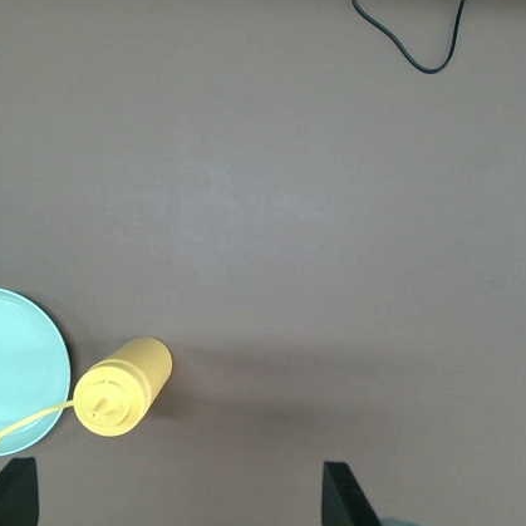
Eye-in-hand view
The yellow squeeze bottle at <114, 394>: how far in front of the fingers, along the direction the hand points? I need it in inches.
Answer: 9.2
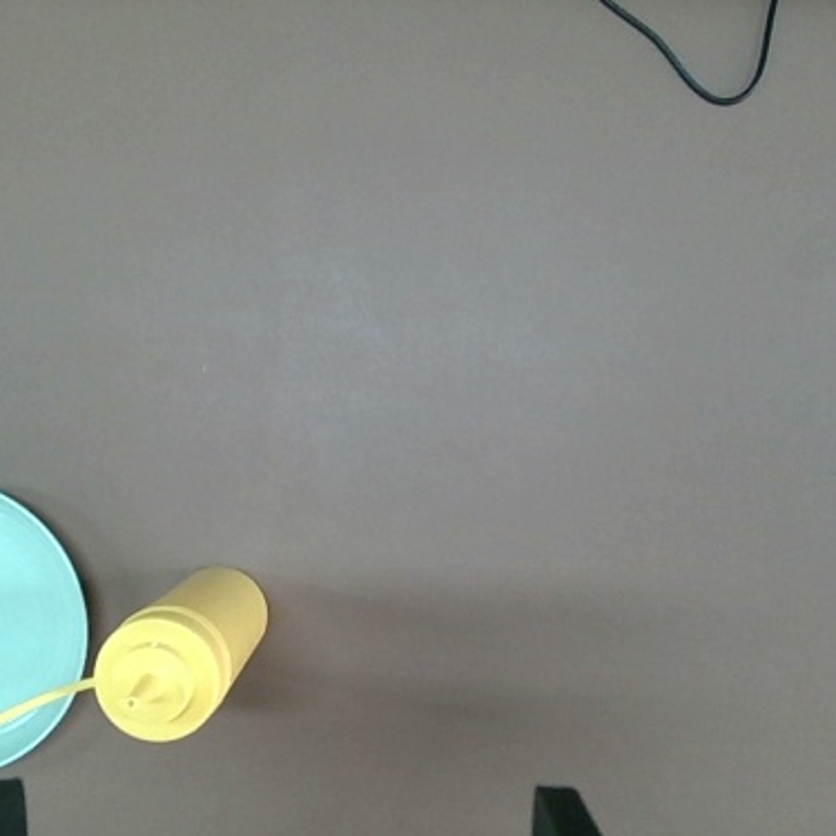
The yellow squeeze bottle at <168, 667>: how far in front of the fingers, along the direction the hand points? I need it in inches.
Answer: 9.3
